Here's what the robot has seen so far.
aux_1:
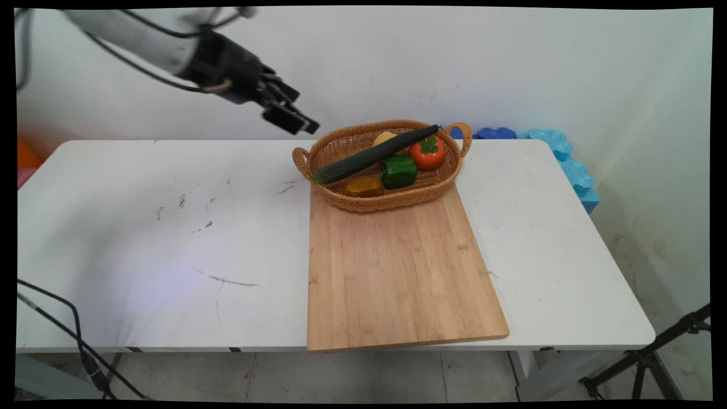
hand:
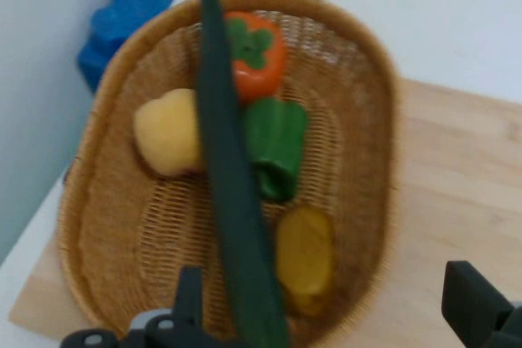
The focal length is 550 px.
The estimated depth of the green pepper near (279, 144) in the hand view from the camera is 46.0 centimeters.
